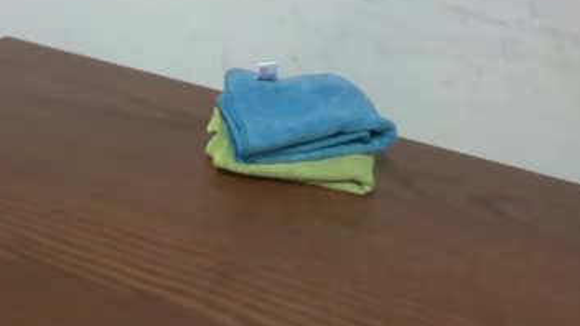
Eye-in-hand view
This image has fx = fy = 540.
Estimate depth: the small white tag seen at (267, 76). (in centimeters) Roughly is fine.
About 54 centimeters.

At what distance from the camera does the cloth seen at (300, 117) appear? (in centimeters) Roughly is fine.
About 49 centimeters.

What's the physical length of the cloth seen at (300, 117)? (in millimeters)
About 158 millimeters.

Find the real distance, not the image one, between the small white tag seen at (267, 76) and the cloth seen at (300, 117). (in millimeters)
About 79 millimeters.

